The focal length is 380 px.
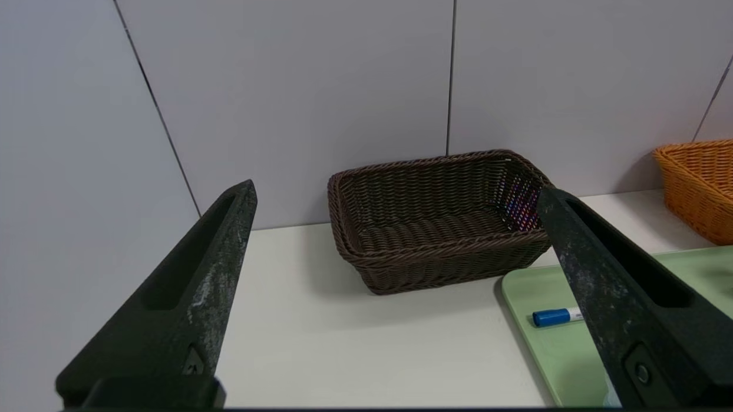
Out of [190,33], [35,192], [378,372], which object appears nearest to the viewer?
[35,192]

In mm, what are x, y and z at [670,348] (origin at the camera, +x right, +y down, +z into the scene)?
(55, 26, 68)

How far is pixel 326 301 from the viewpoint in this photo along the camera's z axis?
504 mm

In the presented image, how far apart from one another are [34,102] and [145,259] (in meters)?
0.205

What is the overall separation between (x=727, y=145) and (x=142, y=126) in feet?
2.825

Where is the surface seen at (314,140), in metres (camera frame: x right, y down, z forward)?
(-0.076, -0.095, 0.557)

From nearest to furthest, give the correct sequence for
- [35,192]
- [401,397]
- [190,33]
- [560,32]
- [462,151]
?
[35,192]
[401,397]
[190,33]
[560,32]
[462,151]

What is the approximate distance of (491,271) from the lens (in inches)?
19.63

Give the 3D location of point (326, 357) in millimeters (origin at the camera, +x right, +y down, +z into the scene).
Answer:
(-46, 174, 434)

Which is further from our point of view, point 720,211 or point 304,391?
point 720,211

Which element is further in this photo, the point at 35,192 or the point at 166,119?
the point at 166,119

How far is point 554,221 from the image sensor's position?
0.113 m

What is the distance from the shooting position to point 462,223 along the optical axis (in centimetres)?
59.4

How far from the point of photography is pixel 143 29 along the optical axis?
0.454 metres

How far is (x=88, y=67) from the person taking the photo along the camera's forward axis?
0.377 metres

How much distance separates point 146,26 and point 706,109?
31.42 inches

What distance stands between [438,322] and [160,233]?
0.370m

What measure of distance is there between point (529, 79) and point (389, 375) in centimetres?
43.0

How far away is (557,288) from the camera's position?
48.6 centimetres

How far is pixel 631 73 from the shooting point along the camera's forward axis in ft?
1.753

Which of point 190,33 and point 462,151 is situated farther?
point 462,151

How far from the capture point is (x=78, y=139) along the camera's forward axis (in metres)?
0.354

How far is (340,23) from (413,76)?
4.64 inches
